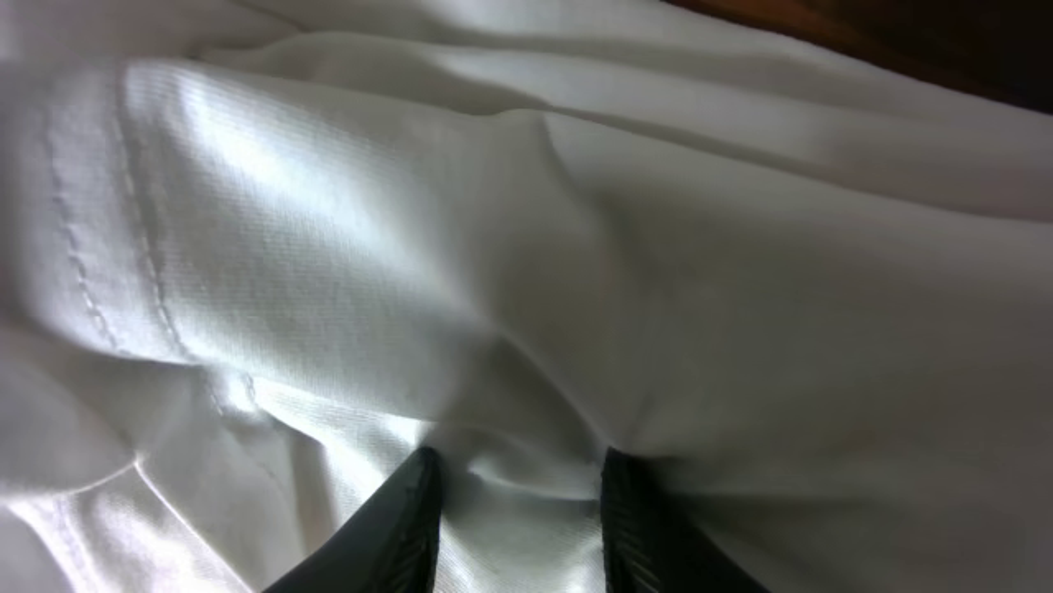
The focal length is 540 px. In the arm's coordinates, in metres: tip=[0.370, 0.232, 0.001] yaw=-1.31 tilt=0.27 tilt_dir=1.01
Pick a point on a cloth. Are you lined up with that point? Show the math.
Cloth: pixel (524, 233)
Where the gripper would land: (522, 484)
Offset right in the picture ≈ 0.001 m
Offset up in the picture ≈ 0.045 m
Picture right, in the arm's axes = (cos(yaw), sin(yaw)) = (cos(-1.31), sin(-1.31)) = (0.258, -0.966)
Picture up, in the arm's axes = (-sin(yaw), cos(yaw)) = (0.966, 0.258)
Move = offset right * picture right + offset up * picture up = 0.001 * (0.258, -0.966) + 0.045 * (0.966, 0.258) = (0.044, 0.011) m
New position = tip + move = (0.370, 0.232) + (0.044, 0.011) = (0.414, 0.243) m
Length of the move = sqrt(0.044^2 + 0.011^2) = 0.045 m
Lined up (within 0.02 m)? 0.045 >= 0.02, so no
